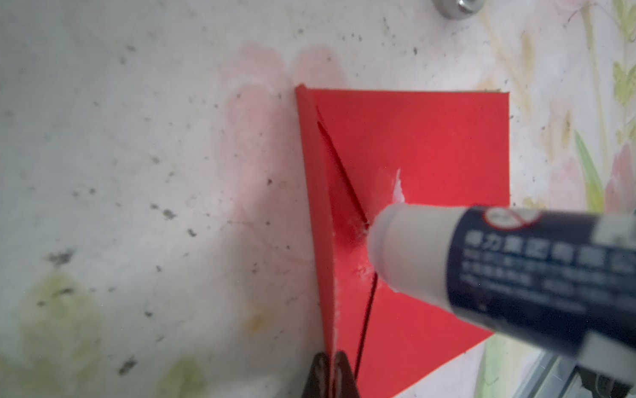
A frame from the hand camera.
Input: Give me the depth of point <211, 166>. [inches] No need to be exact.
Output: 3in
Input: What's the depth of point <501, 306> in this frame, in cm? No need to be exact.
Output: 5cm
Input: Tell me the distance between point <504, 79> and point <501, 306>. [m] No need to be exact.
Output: 0.13m
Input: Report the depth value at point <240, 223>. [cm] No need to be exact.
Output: 8cm
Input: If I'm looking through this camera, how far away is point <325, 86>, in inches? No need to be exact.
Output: 4in
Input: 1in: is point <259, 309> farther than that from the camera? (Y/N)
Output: Y
